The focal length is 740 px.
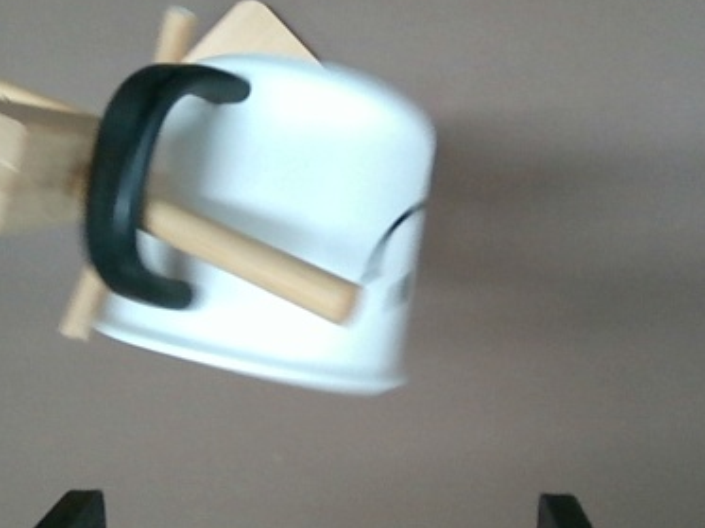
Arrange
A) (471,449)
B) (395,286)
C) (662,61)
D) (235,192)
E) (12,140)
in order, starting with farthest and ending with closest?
(471,449)
(662,61)
(395,286)
(235,192)
(12,140)

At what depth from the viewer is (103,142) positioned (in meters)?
0.173

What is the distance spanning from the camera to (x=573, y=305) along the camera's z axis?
488 mm

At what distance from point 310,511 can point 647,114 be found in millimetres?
352

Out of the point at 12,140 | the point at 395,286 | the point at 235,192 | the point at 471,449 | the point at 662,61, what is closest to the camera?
the point at 12,140

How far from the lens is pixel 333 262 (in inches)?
8.04

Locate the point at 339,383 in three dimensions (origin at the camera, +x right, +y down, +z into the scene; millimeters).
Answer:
(-4, 33, 205)

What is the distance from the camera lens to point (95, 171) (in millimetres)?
173

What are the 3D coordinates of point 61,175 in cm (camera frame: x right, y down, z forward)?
(-7.1, -2.2, 17.9)

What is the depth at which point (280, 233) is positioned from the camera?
0.659 feet

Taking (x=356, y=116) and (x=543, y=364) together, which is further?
(x=543, y=364)

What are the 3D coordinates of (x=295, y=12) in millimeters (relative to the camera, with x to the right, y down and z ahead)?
(-37, -164, 476)

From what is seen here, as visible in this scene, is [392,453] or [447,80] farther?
[392,453]

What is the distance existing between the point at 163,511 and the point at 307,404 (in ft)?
0.427

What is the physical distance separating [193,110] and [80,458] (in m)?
0.394

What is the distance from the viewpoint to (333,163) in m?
0.207

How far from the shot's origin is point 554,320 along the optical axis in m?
0.490

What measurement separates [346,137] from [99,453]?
1.294 feet

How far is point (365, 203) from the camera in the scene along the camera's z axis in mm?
210

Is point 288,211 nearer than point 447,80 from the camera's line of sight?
Yes

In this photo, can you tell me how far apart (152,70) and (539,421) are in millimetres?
395

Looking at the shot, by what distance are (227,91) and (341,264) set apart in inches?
2.19

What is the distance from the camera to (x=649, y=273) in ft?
1.582
